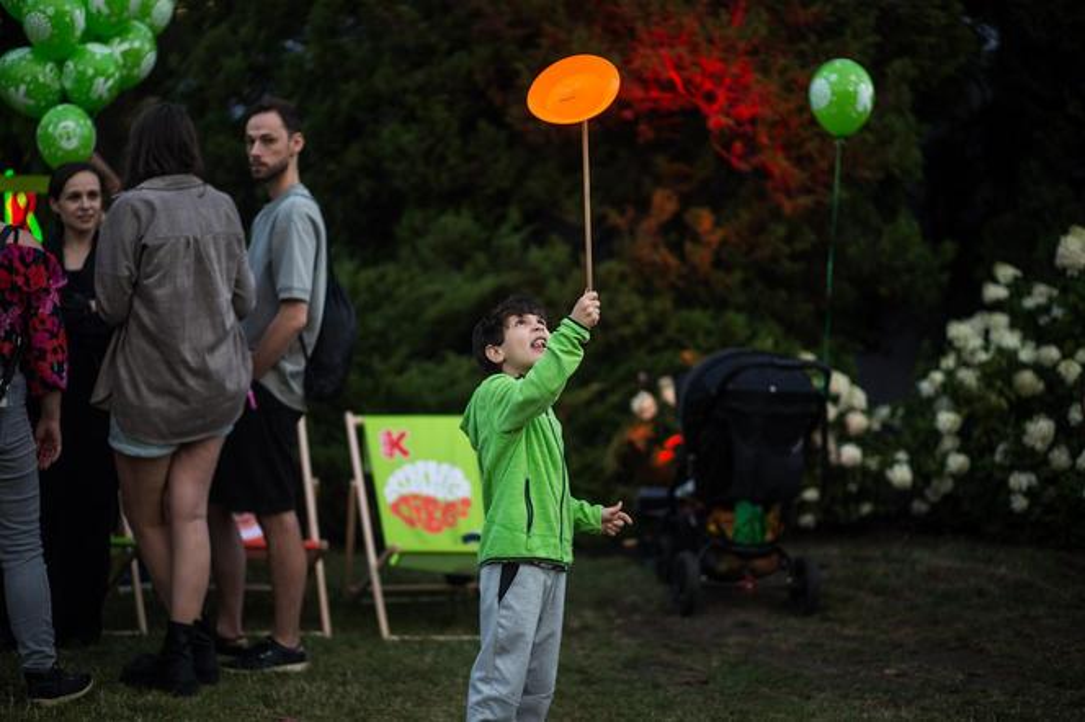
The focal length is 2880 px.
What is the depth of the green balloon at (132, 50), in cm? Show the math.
Opposite edges: (127, 23), (145, 79)
True size ≈ 24.2 cm
Apparent size = √((145 - 127)² + (79 - 23)²) = 59 px
Distance = focal length · true size / apparent size = 2880 · 24.2 / 59 = 1181.3 cm
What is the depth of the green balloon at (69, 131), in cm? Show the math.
Opposite edges: (63, 103), (63, 164)
True size ≈ 23.5 cm
Apparent size = 164 - 103 = 61 px
Distance = focal length · true size / apparent size = 2880 · 23.5 / 61 = 1109.5 cm
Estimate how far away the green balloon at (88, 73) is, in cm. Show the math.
Opposite edges: (91, 42), (91, 112)
True size ≈ 27.5 cm
Apparent size = 112 - 42 = 70 px
Distance = focal length · true size / apparent size = 2880 · 27.5 / 70 = 1131.4 cm
